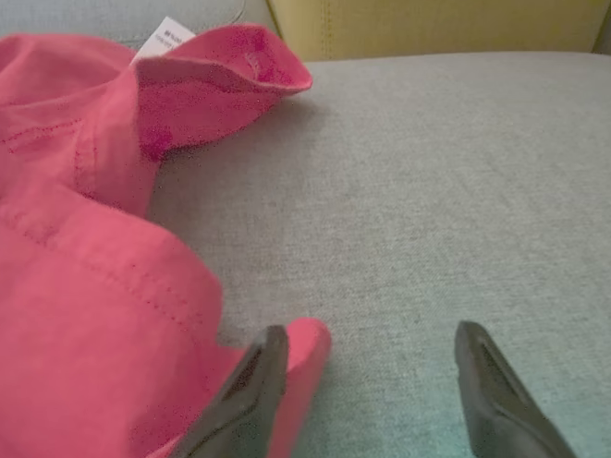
[INFO] the spot at (435, 304) distance to camera: 14.6 cm.
[INFO] est. distance the spot at (18, 283) to the spot at (553, 269): 16.5 cm.
[INFO] distance camera to the spot at (372, 363): 13.1 cm.
[INFO] the spot at (266, 238) depth estimate: 17.3 cm.
[INFO] the spot at (238, 126) depth: 23.2 cm.
[INFO] measured distance the spot at (372, 363) to the spot at (266, 238): 6.4 cm.
[INFO] nearest to cam (the spot at (18, 283)|the spot at (553, 269)): The spot at (18, 283).
[INFO] the spot at (502, 451) depth value: 6.9 cm.
